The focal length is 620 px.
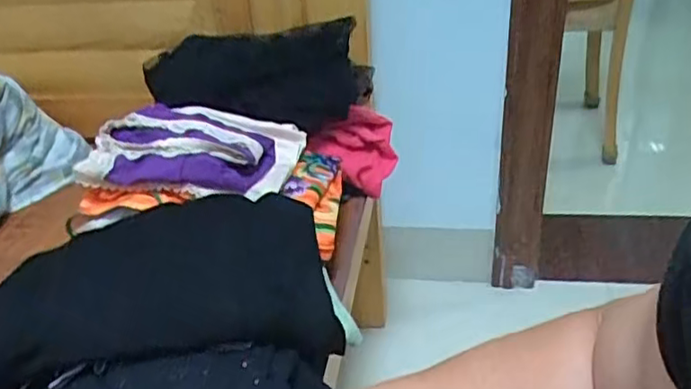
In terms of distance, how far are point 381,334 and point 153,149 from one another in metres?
0.806

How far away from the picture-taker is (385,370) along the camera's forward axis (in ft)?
4.332

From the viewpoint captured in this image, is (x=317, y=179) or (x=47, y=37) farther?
(x=47, y=37)

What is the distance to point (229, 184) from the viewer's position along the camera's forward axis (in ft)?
1.983

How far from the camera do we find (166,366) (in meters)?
0.474

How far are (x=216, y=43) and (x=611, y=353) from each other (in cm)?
59.6

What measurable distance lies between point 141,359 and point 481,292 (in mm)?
902

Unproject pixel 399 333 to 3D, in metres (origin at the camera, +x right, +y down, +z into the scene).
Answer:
(0.113, 0.294, 1.315)

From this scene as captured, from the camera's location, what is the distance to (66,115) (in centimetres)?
110.4

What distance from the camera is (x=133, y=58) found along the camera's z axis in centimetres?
91.9

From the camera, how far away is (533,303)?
4.215ft

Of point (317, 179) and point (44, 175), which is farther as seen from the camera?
point (44, 175)

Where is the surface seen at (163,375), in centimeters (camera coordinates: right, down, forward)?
(-13.8, 13.6, 47.1)

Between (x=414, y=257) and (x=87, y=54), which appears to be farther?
(x=414, y=257)

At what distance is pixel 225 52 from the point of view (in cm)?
77.9

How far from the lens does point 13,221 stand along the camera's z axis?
82.2 cm

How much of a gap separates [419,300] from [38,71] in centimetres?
82.8

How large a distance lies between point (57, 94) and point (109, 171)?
53.0 centimetres

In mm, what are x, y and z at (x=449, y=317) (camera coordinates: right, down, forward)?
(217, 256, 1299)

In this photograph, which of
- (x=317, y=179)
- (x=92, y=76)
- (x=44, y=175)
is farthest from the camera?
(x=92, y=76)

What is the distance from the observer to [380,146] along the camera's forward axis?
0.791 metres

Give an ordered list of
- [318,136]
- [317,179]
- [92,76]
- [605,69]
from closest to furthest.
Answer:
[317,179] → [318,136] → [92,76] → [605,69]
